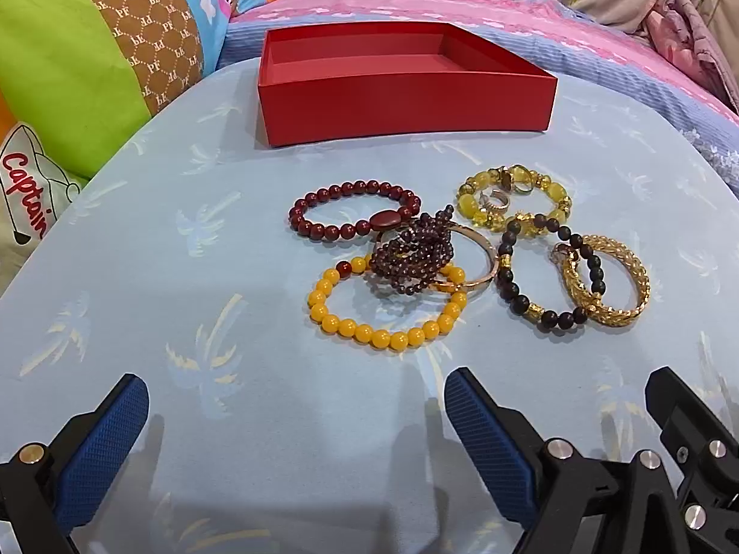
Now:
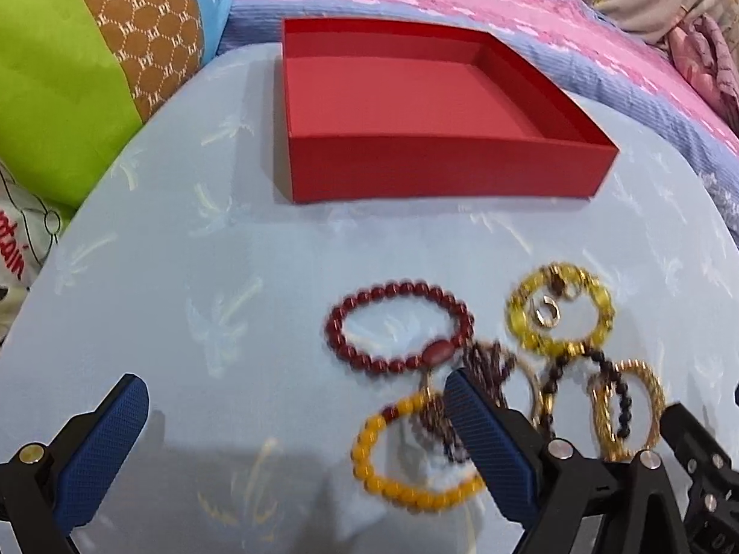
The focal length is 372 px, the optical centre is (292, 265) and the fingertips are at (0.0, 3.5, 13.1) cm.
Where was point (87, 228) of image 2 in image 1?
[102, 181]
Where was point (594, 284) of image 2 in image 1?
[546, 182]
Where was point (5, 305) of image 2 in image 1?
[26, 248]
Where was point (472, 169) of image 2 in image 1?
[416, 104]
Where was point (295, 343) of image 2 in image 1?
[263, 229]
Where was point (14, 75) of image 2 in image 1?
[48, 64]
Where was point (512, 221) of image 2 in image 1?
[461, 145]
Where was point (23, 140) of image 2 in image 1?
[53, 116]
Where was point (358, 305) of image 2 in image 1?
[318, 200]
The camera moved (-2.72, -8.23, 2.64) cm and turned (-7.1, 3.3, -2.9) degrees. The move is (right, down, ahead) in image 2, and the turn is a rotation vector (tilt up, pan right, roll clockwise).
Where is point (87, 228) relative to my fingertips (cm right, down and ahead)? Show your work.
Match in image 1: (102, 181)
Lens distortion: too large to triangulate
Depth by eye: about 21.9 cm
Right of the camera: about -13.6 cm
Down from the camera: about -2.5 cm
Offset = (right, down, depth) - fingertips = (-13.6, -2.5, 21.9) - (0.0, 3.5, 13.1) = (-13.6, -6.0, 8.8) cm
Between the fingers? no
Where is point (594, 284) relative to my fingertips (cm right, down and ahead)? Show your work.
Match in image 1: (546, 182)
Lens distortion: too large to triangulate
Depth by eye: about 17.3 cm
Right of the camera: about 18.5 cm
Down from the camera: about 1.1 cm
Offset = (right, down, depth) - fingertips = (18.5, 1.1, 17.3) - (0.0, 3.5, 13.1) = (18.5, -2.4, 4.2) cm
Between the fingers? no
